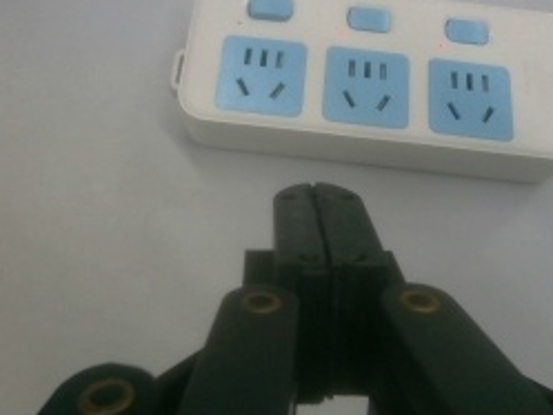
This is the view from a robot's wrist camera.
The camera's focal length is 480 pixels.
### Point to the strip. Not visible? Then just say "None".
(x=380, y=81)

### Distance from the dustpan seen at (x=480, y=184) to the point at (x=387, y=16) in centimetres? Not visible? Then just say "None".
None

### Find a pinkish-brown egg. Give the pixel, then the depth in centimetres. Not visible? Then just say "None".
None

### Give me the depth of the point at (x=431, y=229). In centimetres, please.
Roughly 20.9 centimetres

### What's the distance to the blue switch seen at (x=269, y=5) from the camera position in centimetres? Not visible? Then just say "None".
Roughly 19.9 centimetres

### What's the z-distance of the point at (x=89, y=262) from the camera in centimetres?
Roughly 19.6 centimetres

